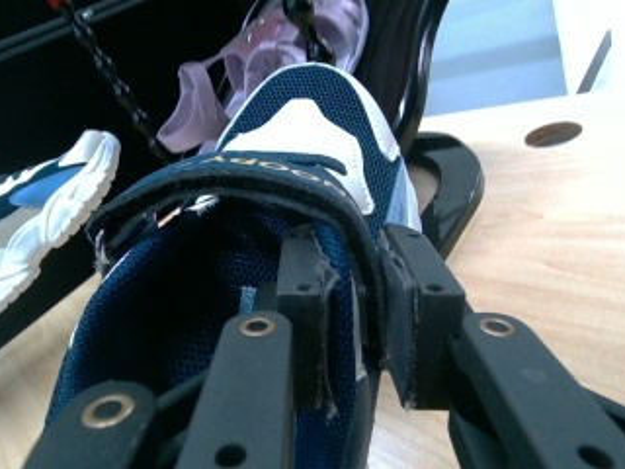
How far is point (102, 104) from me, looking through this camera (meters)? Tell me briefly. Roughly 1.195 m.
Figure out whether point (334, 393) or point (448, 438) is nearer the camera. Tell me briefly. Point (334, 393).
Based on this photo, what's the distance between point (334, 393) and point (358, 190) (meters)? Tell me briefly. Close to 0.060 m.
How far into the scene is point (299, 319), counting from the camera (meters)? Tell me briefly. Depth: 0.075 m.
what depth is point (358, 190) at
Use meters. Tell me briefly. Approximately 0.126 m.
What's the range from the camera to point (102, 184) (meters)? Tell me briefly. Roughly 0.394 m.
